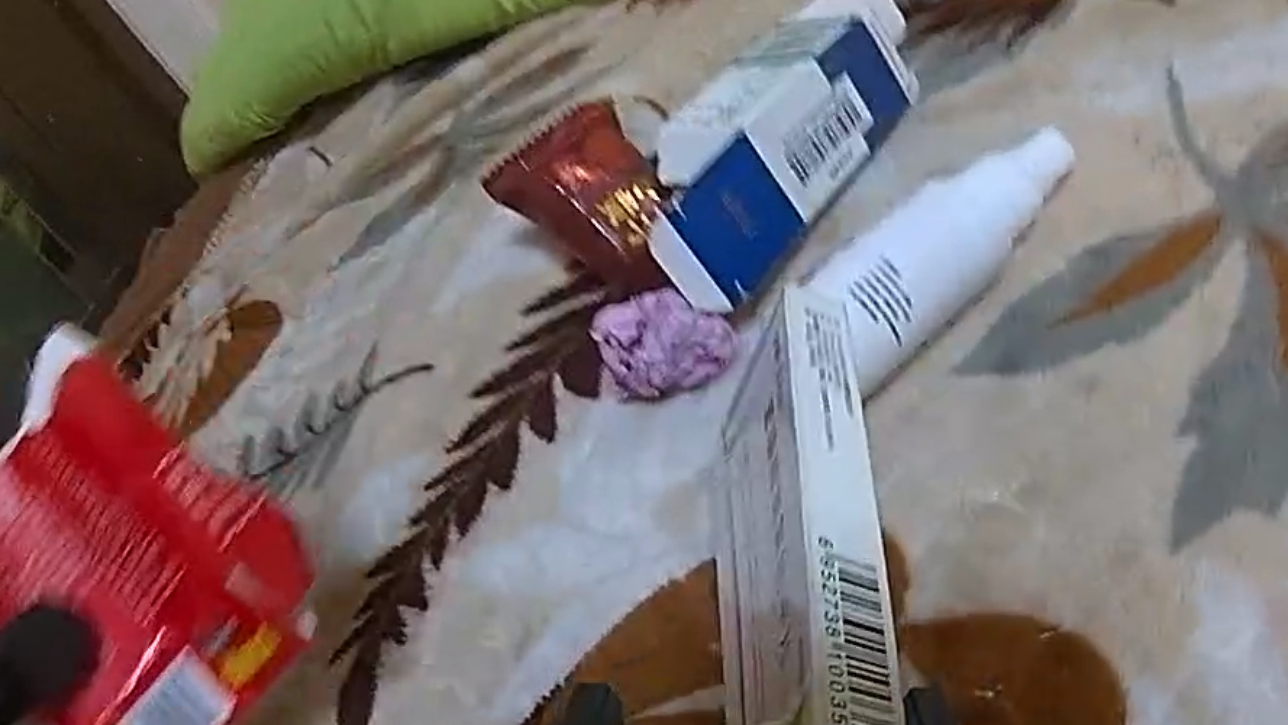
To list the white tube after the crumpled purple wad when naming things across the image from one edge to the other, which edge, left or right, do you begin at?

Left.

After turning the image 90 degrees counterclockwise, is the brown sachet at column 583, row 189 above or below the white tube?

Below.

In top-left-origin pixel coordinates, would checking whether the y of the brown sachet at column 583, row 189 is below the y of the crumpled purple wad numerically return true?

Yes.

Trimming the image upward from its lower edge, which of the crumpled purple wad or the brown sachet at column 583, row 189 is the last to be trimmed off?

The brown sachet.

